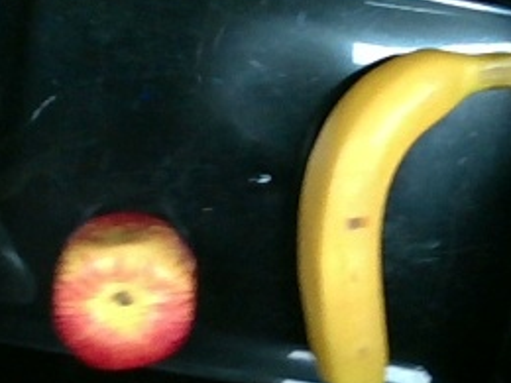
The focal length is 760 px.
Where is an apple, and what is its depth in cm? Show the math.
Pixel: (124, 275)
Edge pixels: (54, 290), (195, 290)
Apparent span = 195 - 54 = 141 px
Physical span ≈ 6.3 cm
Depth = focal length × physical span / apparent span = 760 × 6.3 / 141 = 34.0 cm
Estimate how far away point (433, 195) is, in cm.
39.1
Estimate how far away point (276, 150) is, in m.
0.387
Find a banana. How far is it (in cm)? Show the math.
Pixel: (409, 91)
Edge pixels: (310, 348), (449, 51)
Apparent span = √((449 - 310)² + (348 - 51)²) = 328 px
Physical span ≈ 15.4 cm
Depth = focal length × physical span / apparent span = 760 × 15.4 / 328 = 35.7 cm
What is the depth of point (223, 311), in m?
0.407
